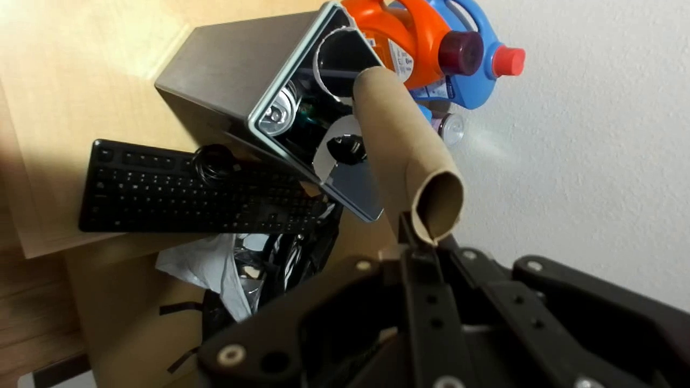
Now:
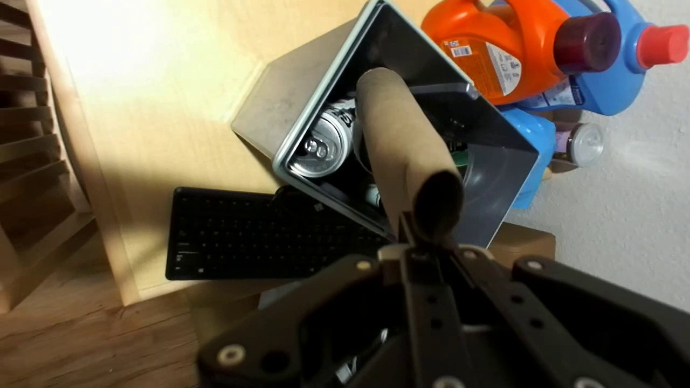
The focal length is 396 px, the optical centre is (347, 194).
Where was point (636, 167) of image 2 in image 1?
[485, 151]
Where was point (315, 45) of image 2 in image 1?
[265, 26]
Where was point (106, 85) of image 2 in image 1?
[20, 26]
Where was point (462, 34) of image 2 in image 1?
[369, 28]
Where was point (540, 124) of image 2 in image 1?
[422, 111]
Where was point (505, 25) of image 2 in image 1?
[404, 27]
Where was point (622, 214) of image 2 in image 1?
[472, 187]
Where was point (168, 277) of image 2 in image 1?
[82, 228]
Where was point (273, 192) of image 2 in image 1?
[192, 151]
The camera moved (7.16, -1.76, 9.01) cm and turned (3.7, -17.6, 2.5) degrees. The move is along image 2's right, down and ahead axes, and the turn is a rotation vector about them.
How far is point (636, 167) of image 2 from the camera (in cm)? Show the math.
In image 1: (485, 151)
Lens distortion: small
With the camera's turn undone = (485, 151) rotated by (-3.7, 17.6, -2.5) degrees = (640, 162)
Parallax in y = 162 - 167 = -5 px, too small to triangulate
Estimated depth ~ 76.5 cm
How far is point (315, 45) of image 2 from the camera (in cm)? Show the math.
In image 1: (265, 26)
Lens distortion: small
With the camera's turn undone = (265, 26) rotated by (-3.7, 17.6, -2.5) degrees = (382, 59)
Parallax in x = 382 - 315 = 67 px
Pixels from centre = 382 - 347 = 35 px
Depth = (focal length * move right - pixels from centre * move ahead) / parallax = (396 * 7.16 - 35 * 9.01) / 67 = (2835.36 - 315.35) / 67 = 2520.01 / 67 = 37.6 cm
